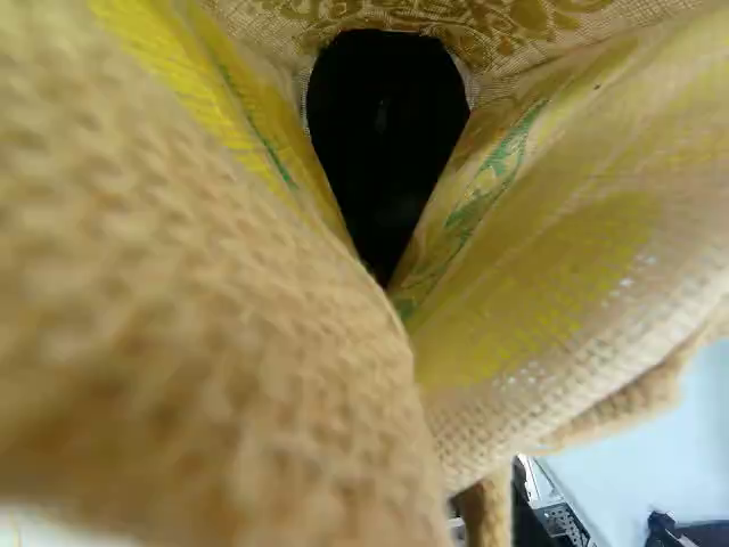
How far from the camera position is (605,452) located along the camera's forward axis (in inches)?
31.16

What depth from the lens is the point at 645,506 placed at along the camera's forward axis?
796 mm

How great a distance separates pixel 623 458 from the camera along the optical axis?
0.794 metres

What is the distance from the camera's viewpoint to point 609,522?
802 mm

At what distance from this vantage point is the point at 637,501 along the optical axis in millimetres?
797
